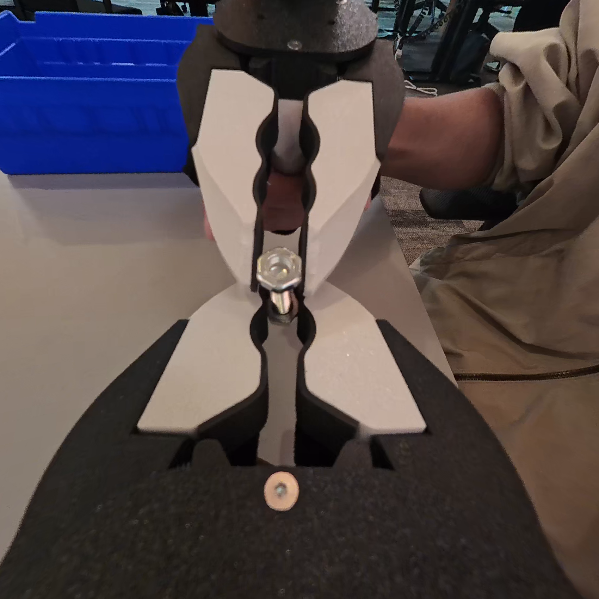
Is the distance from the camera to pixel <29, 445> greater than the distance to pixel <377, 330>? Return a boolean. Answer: True
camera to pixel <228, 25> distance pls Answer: 117 mm
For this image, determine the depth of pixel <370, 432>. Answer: 64 mm
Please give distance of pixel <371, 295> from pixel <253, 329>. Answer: 191 mm
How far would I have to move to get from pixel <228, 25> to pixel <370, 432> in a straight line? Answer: 162 mm
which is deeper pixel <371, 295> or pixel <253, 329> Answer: Pixel <371, 295>
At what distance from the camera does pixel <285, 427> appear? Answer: 195 mm
